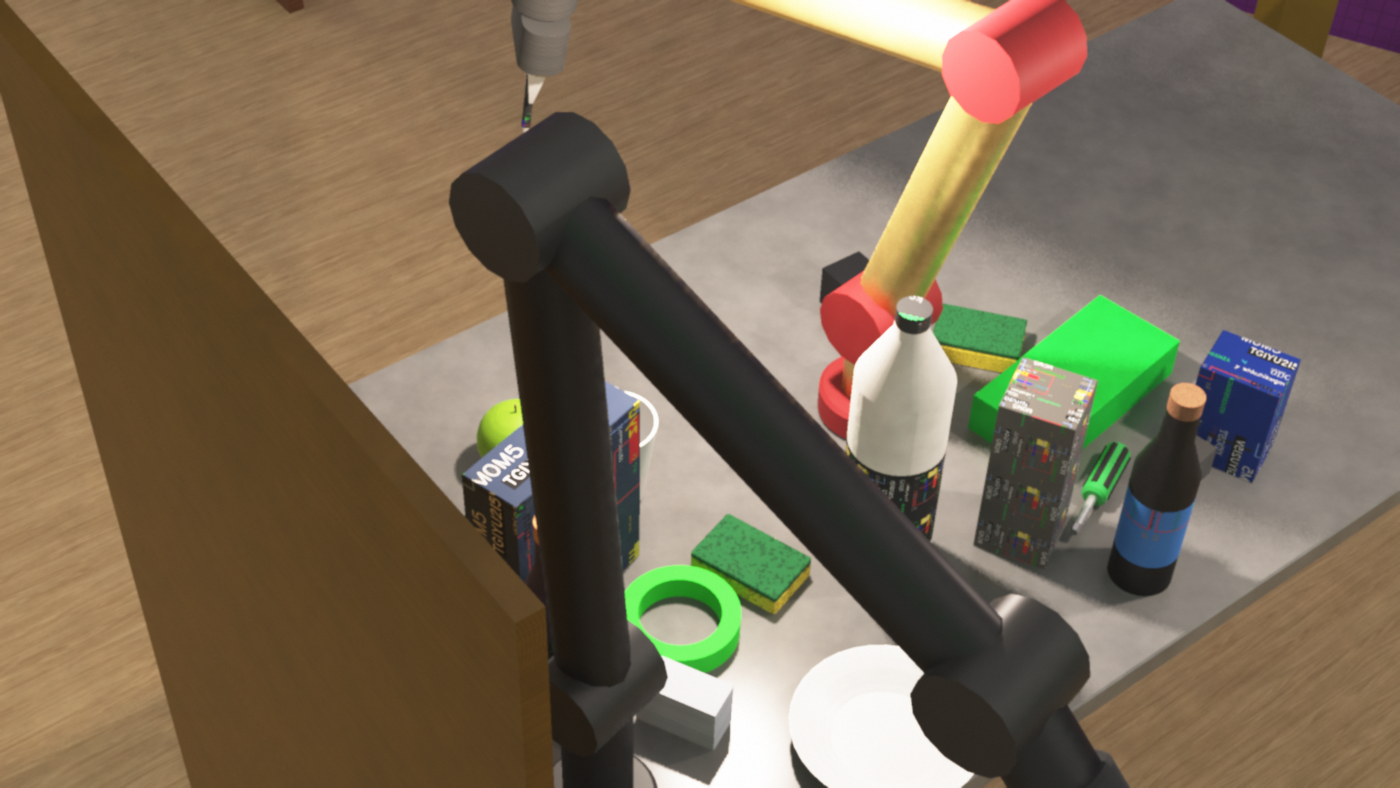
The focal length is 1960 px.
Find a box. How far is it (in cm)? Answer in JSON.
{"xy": [1243, 401], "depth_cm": 186.0}
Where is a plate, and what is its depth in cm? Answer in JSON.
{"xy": [866, 724], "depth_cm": 169.5}
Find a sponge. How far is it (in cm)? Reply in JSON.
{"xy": [980, 337], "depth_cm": 201.7}
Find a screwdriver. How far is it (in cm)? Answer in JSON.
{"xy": [1102, 480], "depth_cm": 188.0}
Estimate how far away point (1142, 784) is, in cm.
278.4
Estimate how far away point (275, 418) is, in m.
1.304
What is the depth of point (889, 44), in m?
1.653
